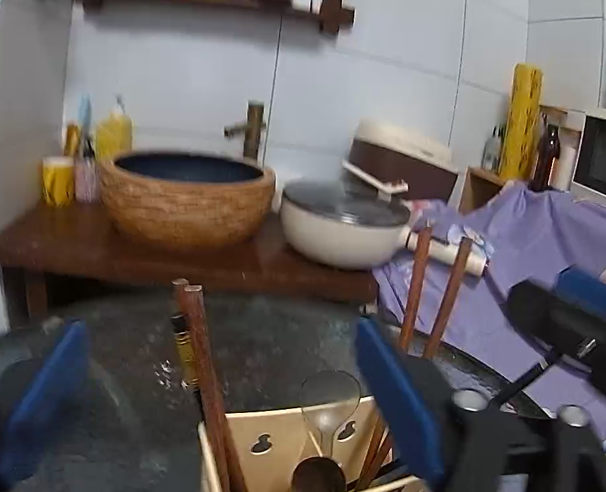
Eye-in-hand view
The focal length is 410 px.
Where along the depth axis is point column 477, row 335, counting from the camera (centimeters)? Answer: 74.2
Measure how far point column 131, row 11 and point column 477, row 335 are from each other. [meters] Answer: 1.148
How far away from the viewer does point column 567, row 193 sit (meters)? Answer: 0.927
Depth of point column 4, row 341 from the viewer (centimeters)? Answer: 39.8
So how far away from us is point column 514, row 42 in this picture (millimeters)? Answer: 1146
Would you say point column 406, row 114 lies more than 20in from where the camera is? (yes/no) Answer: yes
